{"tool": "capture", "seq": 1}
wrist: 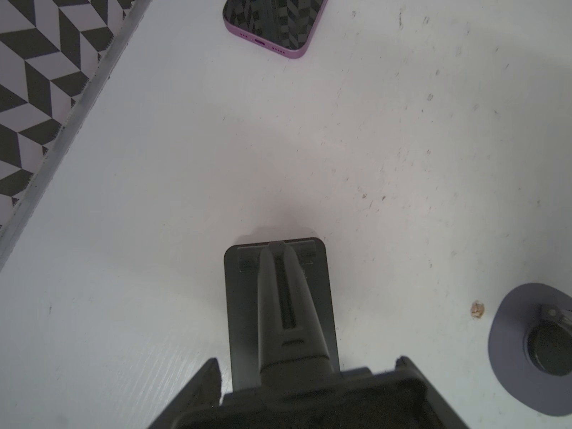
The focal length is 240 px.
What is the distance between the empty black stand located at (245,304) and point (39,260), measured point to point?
155 millimetres
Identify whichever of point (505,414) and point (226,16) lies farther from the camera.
Point (226,16)
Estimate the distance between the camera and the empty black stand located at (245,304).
159 millimetres
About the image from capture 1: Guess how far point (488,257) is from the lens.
177 millimetres
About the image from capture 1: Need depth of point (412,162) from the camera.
192 millimetres
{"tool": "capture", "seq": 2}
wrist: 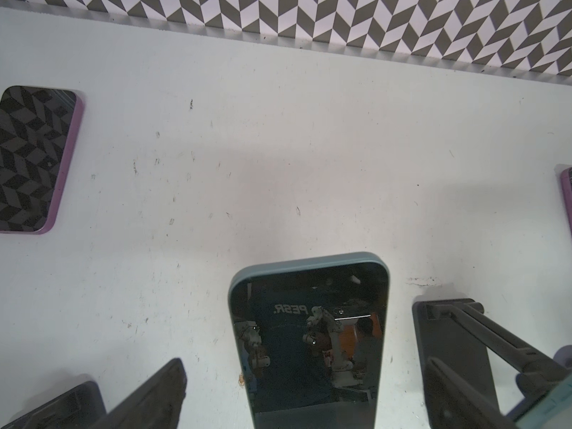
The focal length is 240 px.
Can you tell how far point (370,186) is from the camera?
287 millimetres
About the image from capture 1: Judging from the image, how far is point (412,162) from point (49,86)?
308 millimetres
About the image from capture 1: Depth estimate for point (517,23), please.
219 millimetres
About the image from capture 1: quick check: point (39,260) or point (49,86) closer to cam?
Point (39,260)
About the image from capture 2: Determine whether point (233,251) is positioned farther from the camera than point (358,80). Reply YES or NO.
NO
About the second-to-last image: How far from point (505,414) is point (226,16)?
354 millimetres
